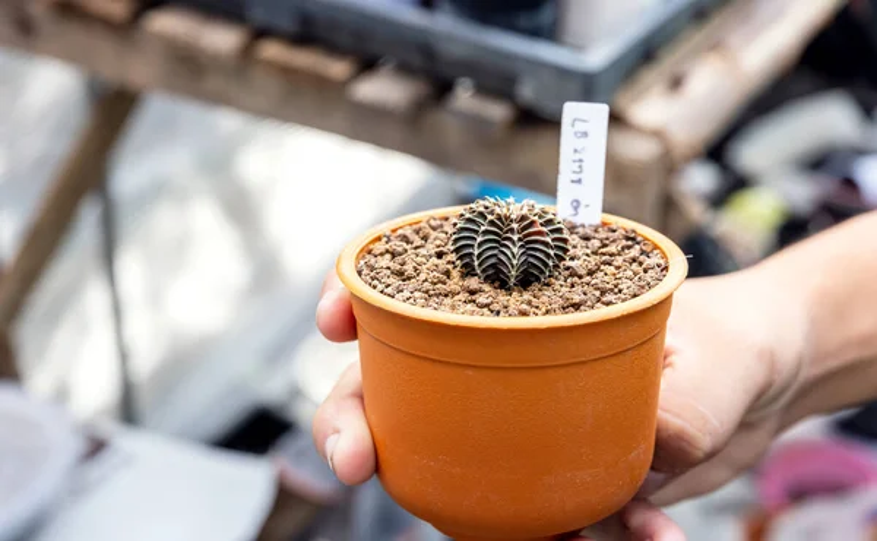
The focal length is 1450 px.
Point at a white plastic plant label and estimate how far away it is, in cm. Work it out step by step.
Location: (582, 161)
Edges: (579, 222), (585, 103)
Size in the image = sqrt((585 - 579)**2 + (222 - 103)**2) = 119 px
True size ~ 3.6 cm
Distance from the camera = focal length * true size / size in the image = 1450 * 3.6 / 119 = 43.9 cm
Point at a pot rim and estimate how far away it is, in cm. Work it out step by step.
Location: (509, 322)
Edges: (339, 278), (681, 281)
Size in the image = sqrt((681 - 339)**2 + (281 - 278)**2) = 342 px
True size ~ 9.6 cm
Distance from the camera = focal length * true size / size in the image = 1450 * 9.6 / 342 = 40.7 cm
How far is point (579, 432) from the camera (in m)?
0.40
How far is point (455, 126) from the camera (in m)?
0.64
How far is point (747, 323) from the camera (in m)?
0.48
